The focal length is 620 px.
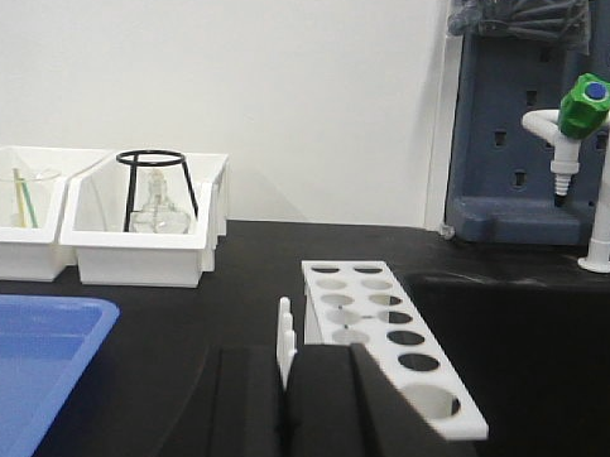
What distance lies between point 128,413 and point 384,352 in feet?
0.68

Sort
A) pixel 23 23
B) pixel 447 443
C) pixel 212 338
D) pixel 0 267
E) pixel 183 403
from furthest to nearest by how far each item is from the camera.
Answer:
pixel 23 23
pixel 0 267
pixel 212 338
pixel 183 403
pixel 447 443

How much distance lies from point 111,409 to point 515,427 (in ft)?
1.70

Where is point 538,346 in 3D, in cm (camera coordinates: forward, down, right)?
(75.2, 14.0, 27.5)

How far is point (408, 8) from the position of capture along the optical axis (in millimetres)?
855

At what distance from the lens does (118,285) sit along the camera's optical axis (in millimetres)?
679

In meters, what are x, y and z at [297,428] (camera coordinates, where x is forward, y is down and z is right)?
(0.093, 0.030, -0.001)

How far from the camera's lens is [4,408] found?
17.72 inches

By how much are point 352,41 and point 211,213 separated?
34.9 centimetres

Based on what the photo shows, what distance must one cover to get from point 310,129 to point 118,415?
21.61 inches

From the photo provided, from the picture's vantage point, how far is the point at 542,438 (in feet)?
2.50

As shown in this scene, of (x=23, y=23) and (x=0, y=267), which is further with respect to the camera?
(x=23, y=23)

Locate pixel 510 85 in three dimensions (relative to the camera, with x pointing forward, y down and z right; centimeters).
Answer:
(85.2, -19.2, 27.6)

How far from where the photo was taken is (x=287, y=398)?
0.10m

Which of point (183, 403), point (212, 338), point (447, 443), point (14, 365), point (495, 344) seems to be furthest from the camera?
point (495, 344)

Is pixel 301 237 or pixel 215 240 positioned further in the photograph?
pixel 301 237

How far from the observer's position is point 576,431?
77.2cm

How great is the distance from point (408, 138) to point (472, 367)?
0.33 m

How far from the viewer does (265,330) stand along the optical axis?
592mm

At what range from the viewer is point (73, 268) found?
72.2 centimetres

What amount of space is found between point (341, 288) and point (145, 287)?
11.68 inches

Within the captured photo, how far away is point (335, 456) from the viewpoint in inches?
3.42

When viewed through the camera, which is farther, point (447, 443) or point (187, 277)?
point (187, 277)
